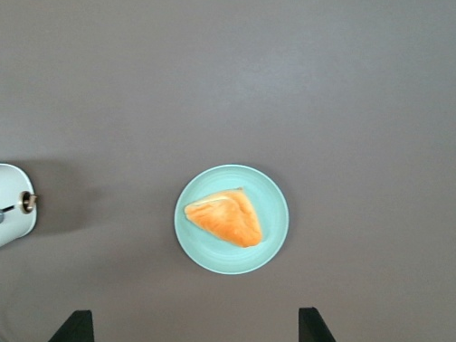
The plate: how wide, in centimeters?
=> 20
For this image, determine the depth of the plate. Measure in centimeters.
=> 63
